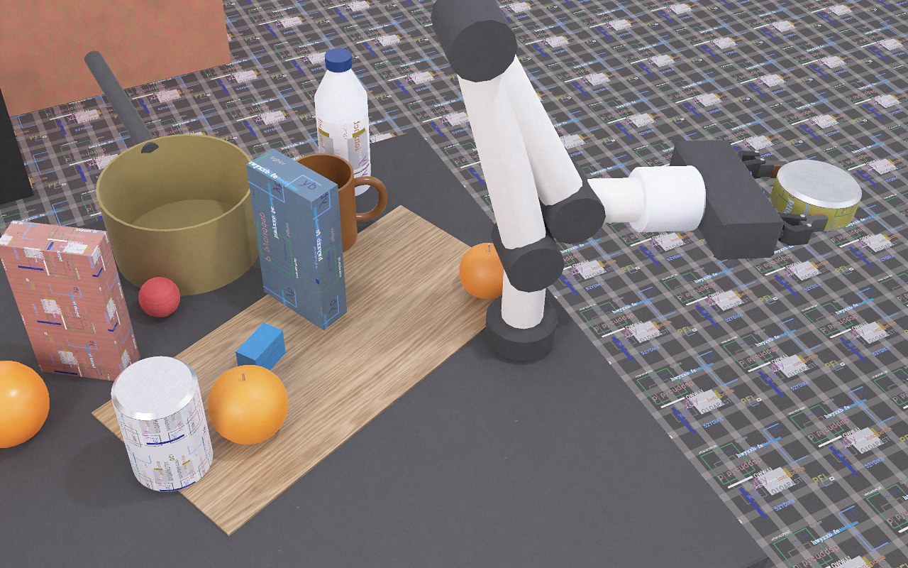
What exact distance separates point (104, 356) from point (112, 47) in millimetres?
2097

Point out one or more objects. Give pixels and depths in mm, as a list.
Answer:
- pot (174, 199): 1317 mm
- block (262, 347): 1106 mm

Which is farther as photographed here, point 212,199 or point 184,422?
point 212,199

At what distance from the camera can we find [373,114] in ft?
9.876

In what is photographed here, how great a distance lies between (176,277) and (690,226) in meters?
0.542

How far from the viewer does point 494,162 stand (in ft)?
3.199

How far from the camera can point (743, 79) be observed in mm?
3161

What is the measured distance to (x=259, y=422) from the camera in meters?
1.018

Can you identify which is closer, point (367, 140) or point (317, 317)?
point (317, 317)

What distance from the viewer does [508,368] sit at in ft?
3.735

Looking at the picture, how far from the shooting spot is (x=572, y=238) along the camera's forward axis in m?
1.071

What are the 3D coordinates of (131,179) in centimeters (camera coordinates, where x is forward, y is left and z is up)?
(126.2, 36.7, 11.9)

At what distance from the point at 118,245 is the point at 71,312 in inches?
5.81

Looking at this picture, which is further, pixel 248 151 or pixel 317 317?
pixel 248 151

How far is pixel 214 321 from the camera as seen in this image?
1.181 m

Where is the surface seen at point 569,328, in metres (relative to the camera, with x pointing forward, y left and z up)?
(1.181, -0.123, -0.047)

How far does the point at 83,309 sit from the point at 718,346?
1637 millimetres

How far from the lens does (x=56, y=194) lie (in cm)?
274.3
